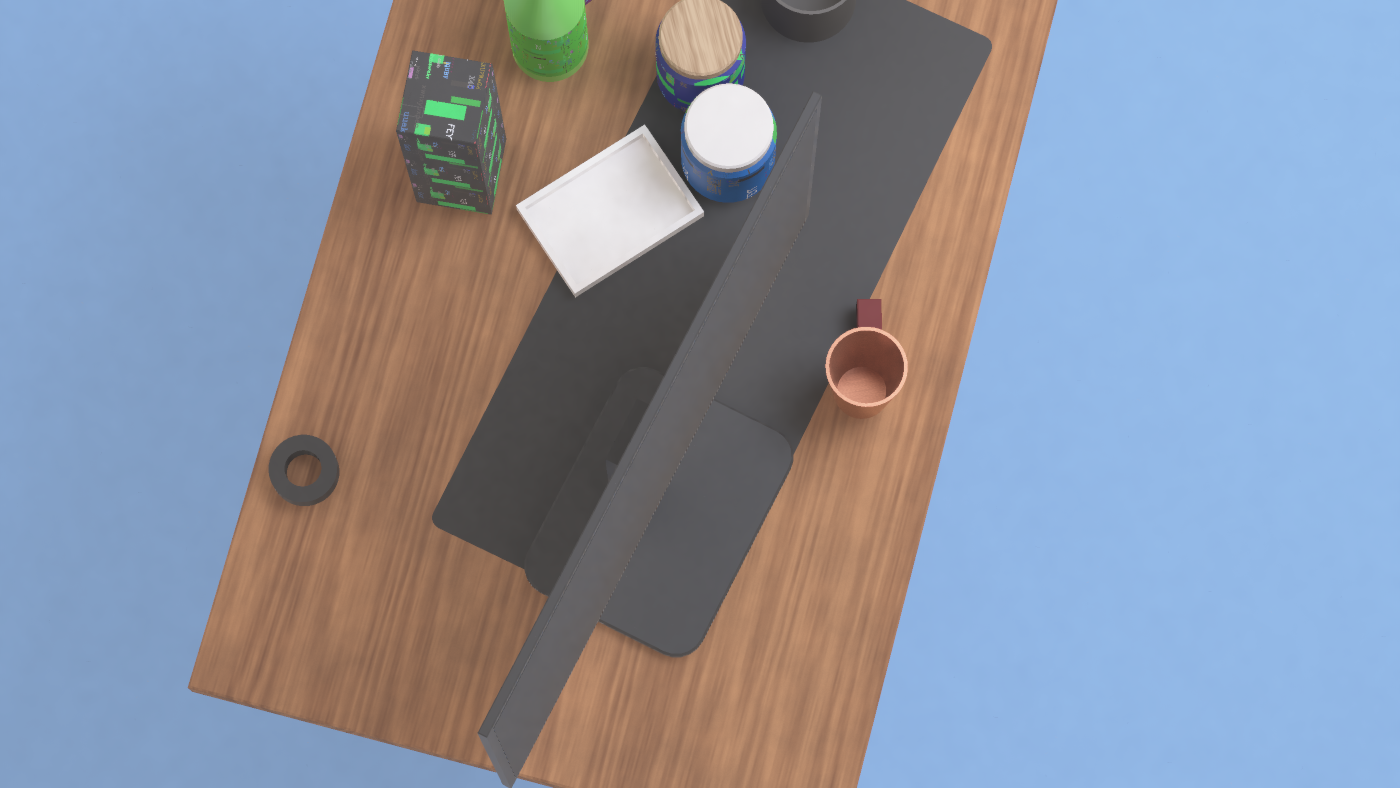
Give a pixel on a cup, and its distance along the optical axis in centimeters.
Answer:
(865, 371), 306.5 centimeters

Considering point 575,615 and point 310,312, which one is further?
point 310,312

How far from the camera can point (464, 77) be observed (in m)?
2.902

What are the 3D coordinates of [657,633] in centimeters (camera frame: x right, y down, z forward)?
(-3.7, 20.6, 300.8)

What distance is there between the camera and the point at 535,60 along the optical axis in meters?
3.073

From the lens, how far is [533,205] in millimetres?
3099

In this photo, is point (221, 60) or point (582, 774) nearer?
point (582, 774)

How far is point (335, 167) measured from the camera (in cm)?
389.4

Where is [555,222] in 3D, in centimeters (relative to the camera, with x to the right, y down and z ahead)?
(-12.8, -15.2, 309.6)

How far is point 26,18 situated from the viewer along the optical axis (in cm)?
393.3

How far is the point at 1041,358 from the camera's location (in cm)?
384.6

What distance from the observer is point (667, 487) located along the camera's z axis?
9.731ft

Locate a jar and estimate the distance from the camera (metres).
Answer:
[728,143], 3.008 metres

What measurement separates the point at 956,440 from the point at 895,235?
0.762m

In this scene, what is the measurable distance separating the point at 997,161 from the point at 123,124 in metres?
1.209

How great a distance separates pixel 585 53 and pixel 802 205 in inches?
12.06

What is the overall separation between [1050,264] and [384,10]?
0.798 meters

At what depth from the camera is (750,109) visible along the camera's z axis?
9.891 ft

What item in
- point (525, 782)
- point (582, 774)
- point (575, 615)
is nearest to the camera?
point (575, 615)
